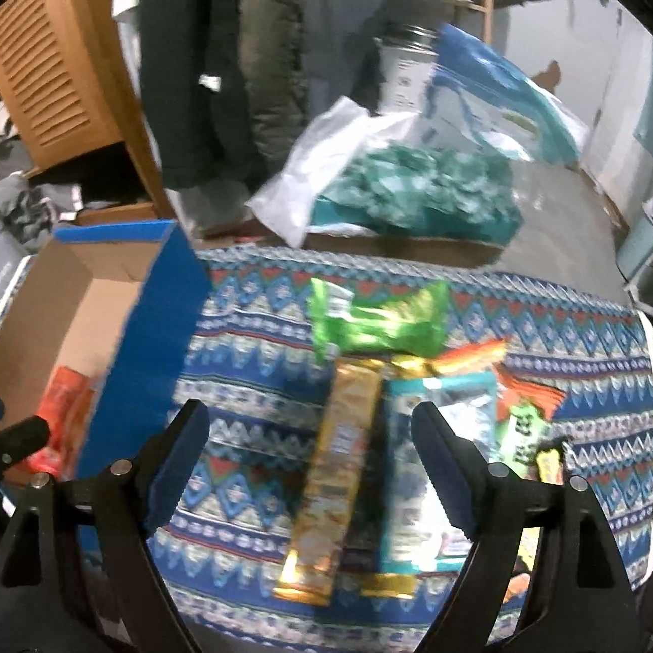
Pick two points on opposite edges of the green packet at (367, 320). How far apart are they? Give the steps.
True size ≈ 13.4 cm
Edge pixels: (309, 319), (446, 322)
Size in the image = √((446 − 309)² + (322 − 319)²) = 137 px
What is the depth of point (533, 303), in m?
0.298
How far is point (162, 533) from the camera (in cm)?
21.5
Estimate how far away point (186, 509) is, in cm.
22.2
